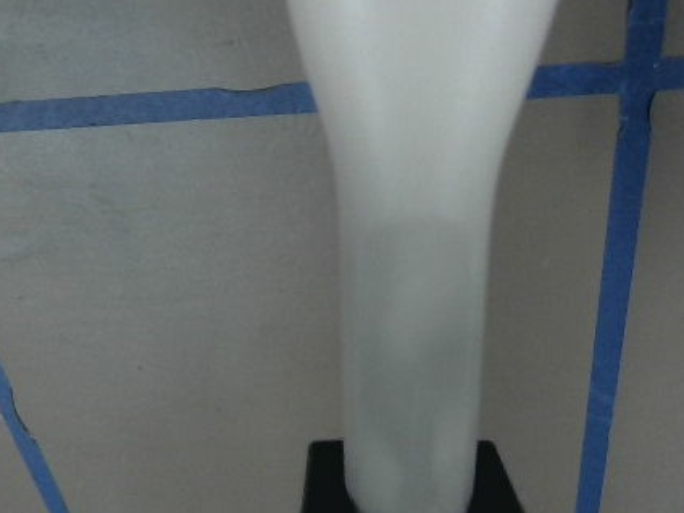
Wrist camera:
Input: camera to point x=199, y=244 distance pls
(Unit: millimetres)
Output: 258 mm.
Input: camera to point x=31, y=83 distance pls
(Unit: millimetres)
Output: 227 mm.
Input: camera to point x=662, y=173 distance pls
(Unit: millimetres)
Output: 225 mm.
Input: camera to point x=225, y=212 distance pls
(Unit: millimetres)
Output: 249 mm.
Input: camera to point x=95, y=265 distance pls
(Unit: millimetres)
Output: 267 mm.
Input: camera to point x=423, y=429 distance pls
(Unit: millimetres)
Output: 128 mm.
